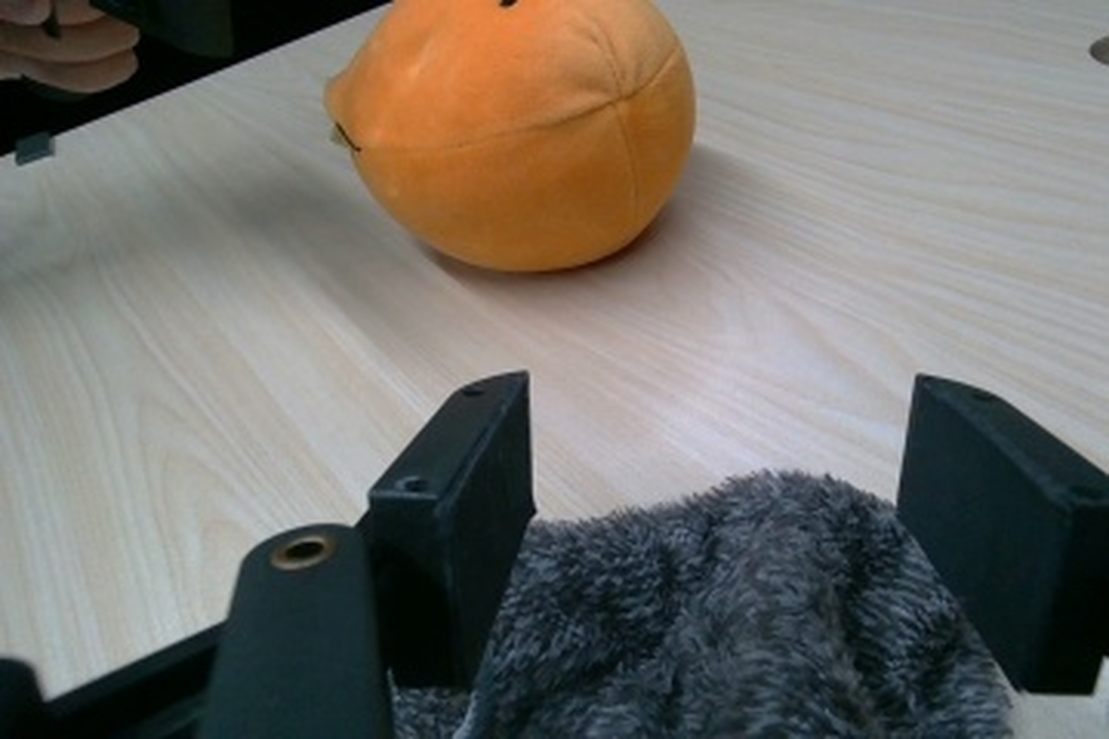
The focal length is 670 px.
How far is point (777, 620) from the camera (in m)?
0.105
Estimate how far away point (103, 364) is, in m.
0.275
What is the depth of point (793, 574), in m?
0.123
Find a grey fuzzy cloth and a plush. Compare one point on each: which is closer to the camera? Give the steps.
Grey fuzzy cloth: at (740, 611), depth ≈ 12.1 cm
Plush: at (509, 103), depth ≈ 20.8 cm
Depths: 12.1 < 20.8
Answer: grey fuzzy cloth
